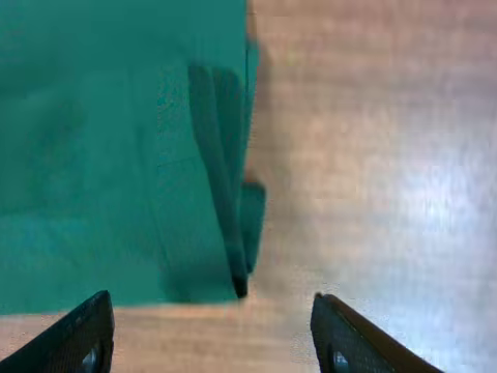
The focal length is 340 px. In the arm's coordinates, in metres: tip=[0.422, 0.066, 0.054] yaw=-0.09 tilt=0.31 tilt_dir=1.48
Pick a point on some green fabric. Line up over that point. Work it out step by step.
Green fabric: pixel (72, 103)
Where the gripper would land: (221, 246)
Offset right in the image ≈ -0.067 m
Offset up in the image ≈ 0.065 m
Image right, in the arm's axes = (cos(yaw), sin(yaw)) = (cos(-0.09), sin(-0.09)) = (0.996, -0.090)
Image up, in the arm's axes = (-sin(yaw), cos(yaw)) = (0.090, 0.996)
Move = offset right * image right + offset up * image up = -0.067 * (0.996, -0.090) + 0.065 * (0.090, 0.996) = (-0.061, 0.071) m
Goal = tip + move = (0.422, 0.066) + (-0.061, 0.071) = (0.361, 0.137) m
Length of the move = sqrt((-0.061)^2 + 0.071^2) = 0.094 m
Already lined up (within 0.02 m)? 0.094 >= 0.02, so no
